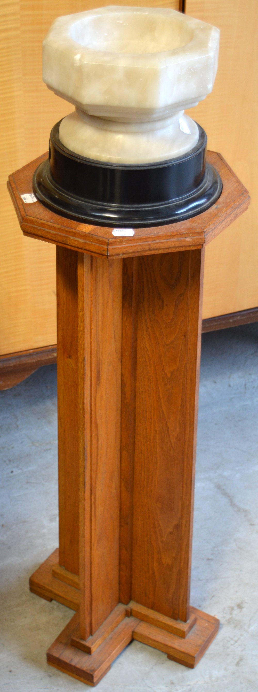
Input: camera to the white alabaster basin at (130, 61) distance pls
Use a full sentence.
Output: In this image, the depth of the white alabaster basin at (130, 61) is roughly 5.2 ft.
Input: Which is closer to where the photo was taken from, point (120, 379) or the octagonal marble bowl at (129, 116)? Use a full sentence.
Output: From the camera's viewpoint, the closer of point (120, 379) and the octagonal marble bowl at (129, 116) is the octagonal marble bowl at (129, 116).
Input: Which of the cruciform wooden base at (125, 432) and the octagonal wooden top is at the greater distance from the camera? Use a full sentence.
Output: Of the cruciform wooden base at (125, 432) and the octagonal wooden top, the one with the larger depth is the cruciform wooden base.
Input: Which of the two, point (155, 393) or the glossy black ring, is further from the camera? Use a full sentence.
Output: Measured from the camera, the farther of point (155, 393) and the glossy black ring is point (155, 393).
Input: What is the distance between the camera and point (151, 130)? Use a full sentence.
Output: The image puts point (151, 130) at a depth of 5.5 ft.
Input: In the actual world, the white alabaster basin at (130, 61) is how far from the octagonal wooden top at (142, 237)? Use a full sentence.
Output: The estimated distance from the octagonal wooden top at (142, 237) to the white alabaster basin at (130, 61) is 0.7 ft.
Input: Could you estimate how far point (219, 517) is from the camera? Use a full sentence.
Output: From the look of it, point (219, 517) is 8.0 ft from the camera.
